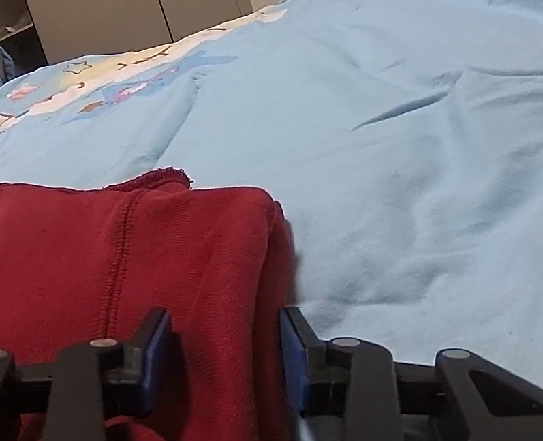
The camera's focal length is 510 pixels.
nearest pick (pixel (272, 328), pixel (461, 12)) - pixel (272, 328)
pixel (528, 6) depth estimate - 412 mm
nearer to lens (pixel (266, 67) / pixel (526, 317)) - pixel (526, 317)
